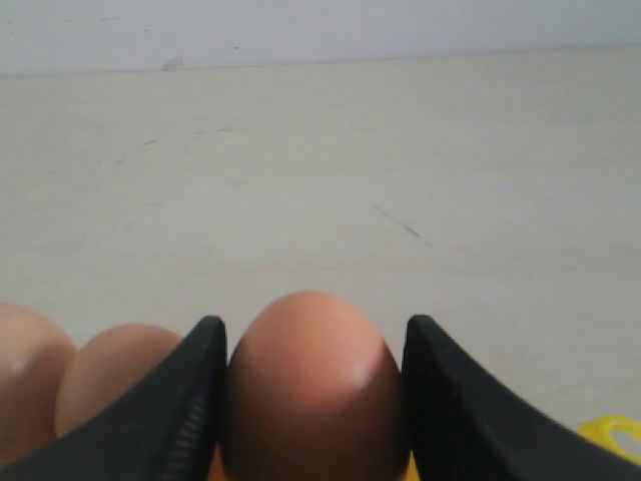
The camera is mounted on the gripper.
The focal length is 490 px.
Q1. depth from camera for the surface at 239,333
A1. approx. 20.7cm

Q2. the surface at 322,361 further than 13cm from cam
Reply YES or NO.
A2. NO

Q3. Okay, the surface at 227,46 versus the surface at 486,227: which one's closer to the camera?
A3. the surface at 486,227

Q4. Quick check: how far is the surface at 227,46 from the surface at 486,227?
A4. approx. 27.3cm

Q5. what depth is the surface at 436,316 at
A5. approx. 20.7cm

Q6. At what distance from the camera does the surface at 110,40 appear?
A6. approx. 41.4cm

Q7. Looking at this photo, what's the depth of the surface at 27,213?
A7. approx. 28.1cm

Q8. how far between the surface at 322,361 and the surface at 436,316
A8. approx. 12.3cm

